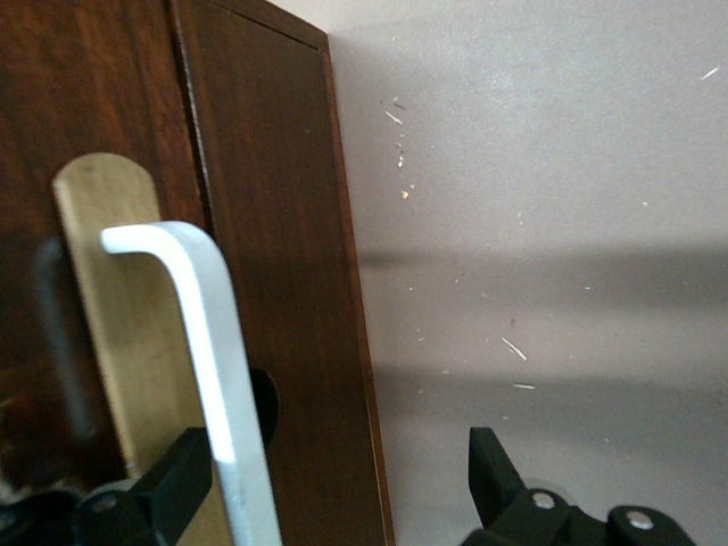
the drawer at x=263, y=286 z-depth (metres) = 0.189
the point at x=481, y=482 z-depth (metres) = 0.132
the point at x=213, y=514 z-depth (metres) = 0.150
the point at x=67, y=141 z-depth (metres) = 0.118
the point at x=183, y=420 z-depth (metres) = 0.147
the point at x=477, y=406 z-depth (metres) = 0.254
